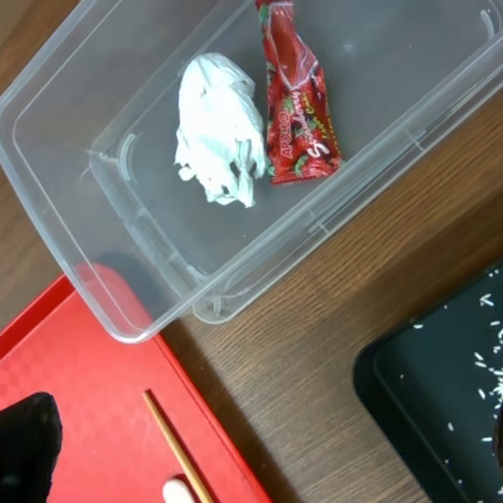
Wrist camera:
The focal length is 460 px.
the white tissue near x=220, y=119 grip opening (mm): 61
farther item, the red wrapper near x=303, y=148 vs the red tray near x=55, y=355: red tray
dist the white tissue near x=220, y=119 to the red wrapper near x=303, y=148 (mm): 63
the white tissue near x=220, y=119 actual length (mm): 100
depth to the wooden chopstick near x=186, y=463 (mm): 353
